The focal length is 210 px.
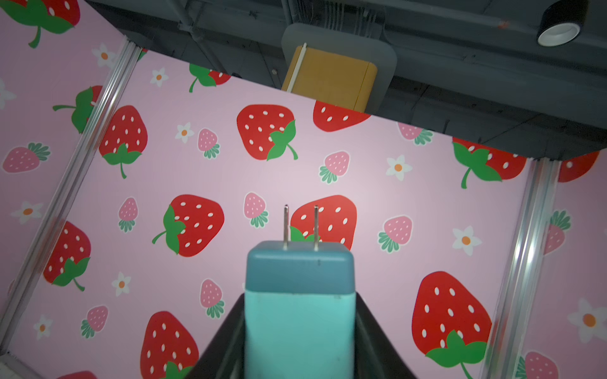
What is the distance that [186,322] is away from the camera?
573 millimetres

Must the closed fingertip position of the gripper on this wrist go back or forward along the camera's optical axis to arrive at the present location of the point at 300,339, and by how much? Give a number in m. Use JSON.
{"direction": "back", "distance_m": 0.019}

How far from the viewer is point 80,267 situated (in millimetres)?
638

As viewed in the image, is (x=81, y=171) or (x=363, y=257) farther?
(x=81, y=171)

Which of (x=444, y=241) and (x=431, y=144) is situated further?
(x=431, y=144)

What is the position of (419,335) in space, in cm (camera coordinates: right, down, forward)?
(27.6, 32.6, 48.9)

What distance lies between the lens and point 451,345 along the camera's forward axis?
47.6cm

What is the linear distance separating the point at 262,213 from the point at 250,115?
10.92 inches

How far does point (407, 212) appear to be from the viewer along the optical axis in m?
0.53

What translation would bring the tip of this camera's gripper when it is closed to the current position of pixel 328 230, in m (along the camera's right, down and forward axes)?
(0.076, 0.062, 0.461)

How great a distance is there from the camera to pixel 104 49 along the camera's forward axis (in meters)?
0.65

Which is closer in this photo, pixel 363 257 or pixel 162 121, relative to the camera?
pixel 363 257

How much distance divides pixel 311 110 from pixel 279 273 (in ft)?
1.92

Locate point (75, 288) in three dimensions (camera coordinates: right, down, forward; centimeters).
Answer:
(-66.8, 28.9, 63.0)

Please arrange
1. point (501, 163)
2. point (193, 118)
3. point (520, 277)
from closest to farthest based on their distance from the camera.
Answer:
point (520, 277)
point (501, 163)
point (193, 118)

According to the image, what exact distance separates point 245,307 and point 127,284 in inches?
29.49

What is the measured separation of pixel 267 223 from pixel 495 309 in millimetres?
560

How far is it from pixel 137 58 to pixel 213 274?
726 millimetres

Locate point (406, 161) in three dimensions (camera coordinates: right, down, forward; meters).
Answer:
(0.277, -0.056, 0.550)

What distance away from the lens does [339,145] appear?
58.5 centimetres

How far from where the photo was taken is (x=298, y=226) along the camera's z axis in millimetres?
569

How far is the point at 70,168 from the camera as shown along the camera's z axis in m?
0.66

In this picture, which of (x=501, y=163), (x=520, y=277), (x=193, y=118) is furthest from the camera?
(x=193, y=118)

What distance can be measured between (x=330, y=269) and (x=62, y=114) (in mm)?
900

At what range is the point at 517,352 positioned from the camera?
1.403 feet

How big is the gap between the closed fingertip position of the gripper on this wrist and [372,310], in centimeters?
50.9

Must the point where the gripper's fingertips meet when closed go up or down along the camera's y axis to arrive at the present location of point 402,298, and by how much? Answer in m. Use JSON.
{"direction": "down", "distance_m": 0.204}
